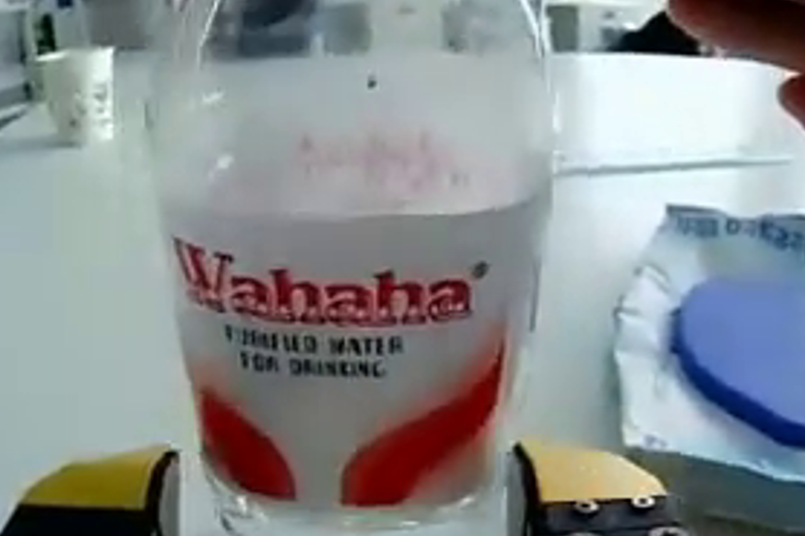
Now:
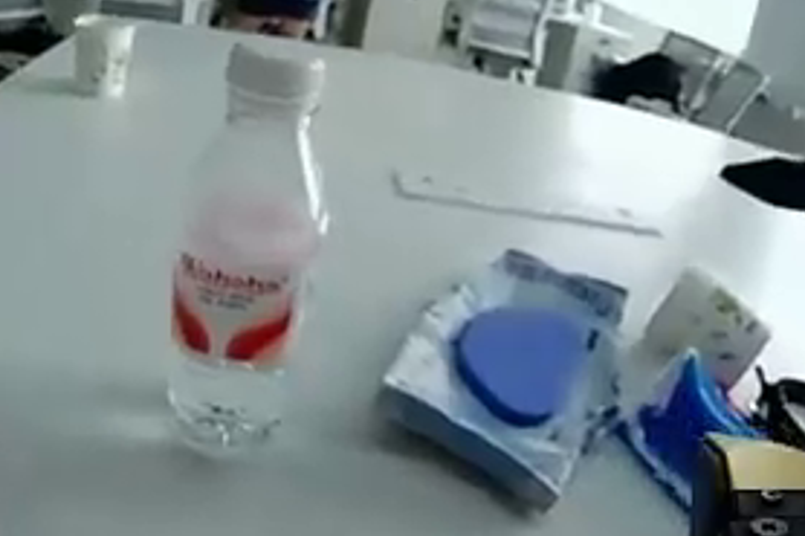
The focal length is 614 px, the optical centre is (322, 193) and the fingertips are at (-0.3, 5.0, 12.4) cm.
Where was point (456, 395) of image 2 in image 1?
[718, 429]
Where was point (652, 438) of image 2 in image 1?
out of view
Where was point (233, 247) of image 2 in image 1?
[319, 226]
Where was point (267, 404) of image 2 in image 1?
out of view
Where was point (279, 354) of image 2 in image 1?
[471, 465]
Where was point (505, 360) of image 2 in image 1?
[755, 356]
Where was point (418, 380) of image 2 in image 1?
[664, 424]
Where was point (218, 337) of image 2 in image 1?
[316, 462]
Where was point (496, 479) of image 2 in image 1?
out of view
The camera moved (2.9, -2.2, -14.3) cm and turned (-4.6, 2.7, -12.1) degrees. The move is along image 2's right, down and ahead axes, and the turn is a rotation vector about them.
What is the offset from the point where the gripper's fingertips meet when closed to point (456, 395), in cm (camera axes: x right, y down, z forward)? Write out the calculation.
Same point in image 1: (718, 429)
Lens distortion: too large to triangulate
Depth by eye: about 30.9 cm
Right of the camera: about 7.1 cm
Down from the camera: about 10.8 cm
From the fingertips = (right, down, depth) - fingertips = (7.1, 10.8, 30.9) - (-0.3, 5.0, 12.4) = (7.4, 5.8, 18.5) cm
Between the fingers? no
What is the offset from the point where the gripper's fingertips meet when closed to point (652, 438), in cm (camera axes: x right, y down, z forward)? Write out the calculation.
Same point in image 1: out of view, so can't triangulate
Depth by eye: about 29.2 cm
Right of the camera: about 18.7 cm
Down from the camera: about 13.9 cm
From the fingertips = (right, down, depth) - fingertips = (18.7, 13.9, 29.2) - (-0.3, 5.0, 12.4) = (19.0, 8.9, 16.8) cm
Between the fingers? no
